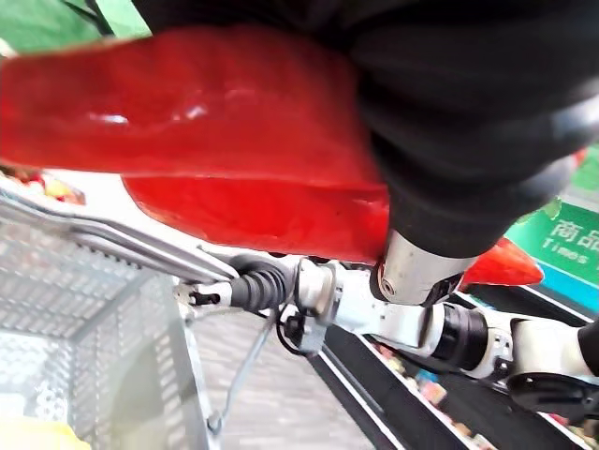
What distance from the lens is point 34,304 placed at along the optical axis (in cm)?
31.1

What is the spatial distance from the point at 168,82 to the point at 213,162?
0.87 inches

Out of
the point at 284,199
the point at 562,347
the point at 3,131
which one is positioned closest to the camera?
the point at 3,131

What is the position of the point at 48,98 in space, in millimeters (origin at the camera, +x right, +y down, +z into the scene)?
(-59, -30, 64)

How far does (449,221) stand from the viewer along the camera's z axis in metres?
0.079

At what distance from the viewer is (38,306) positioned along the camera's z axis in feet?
1.029

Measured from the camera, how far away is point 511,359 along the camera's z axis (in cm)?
28.2

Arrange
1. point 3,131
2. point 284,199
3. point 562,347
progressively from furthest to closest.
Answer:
point 562,347, point 284,199, point 3,131

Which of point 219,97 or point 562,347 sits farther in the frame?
point 562,347

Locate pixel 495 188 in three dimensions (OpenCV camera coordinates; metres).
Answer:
(0.042, -0.010, 0.063)

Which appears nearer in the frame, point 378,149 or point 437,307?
point 378,149

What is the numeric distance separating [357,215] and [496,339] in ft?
0.840

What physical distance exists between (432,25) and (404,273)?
9.5 cm

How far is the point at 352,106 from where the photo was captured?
0.073 meters

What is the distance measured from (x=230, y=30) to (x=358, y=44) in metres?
0.032

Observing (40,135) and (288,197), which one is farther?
(288,197)

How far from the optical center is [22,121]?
0.211 feet

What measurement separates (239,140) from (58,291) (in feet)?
1.198

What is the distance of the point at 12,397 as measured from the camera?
28.2 cm

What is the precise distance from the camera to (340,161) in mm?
83

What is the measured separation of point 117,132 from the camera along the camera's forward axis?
6.8 centimetres

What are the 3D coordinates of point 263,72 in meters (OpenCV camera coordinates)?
(-0.010, -0.038, 0.067)

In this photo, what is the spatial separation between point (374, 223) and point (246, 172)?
7.3 cm
